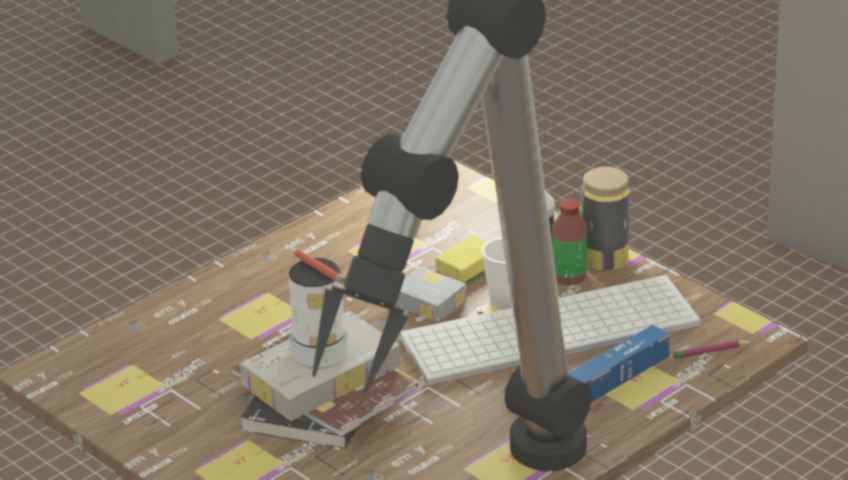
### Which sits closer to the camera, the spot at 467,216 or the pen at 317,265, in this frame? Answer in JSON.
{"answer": "pen at 317,265"}

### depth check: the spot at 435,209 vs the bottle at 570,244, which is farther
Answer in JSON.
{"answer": "bottle at 570,244"}

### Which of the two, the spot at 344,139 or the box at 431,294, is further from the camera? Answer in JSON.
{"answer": "spot at 344,139"}

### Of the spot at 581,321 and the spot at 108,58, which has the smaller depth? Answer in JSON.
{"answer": "spot at 581,321"}

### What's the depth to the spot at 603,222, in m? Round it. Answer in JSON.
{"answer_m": 3.8}

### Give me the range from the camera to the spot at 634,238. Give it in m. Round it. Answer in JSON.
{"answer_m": 5.2}

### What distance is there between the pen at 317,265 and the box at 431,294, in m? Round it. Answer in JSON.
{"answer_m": 0.3}

